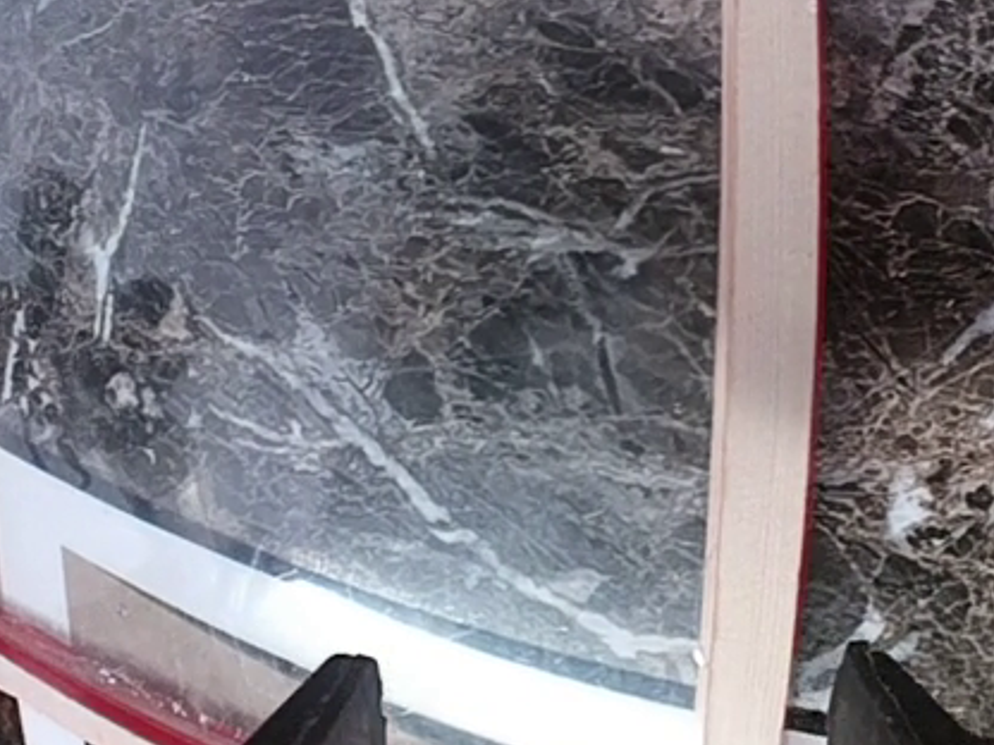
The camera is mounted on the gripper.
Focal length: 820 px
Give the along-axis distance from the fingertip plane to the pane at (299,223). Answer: About 0.125 m
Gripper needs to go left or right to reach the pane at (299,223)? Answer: Left
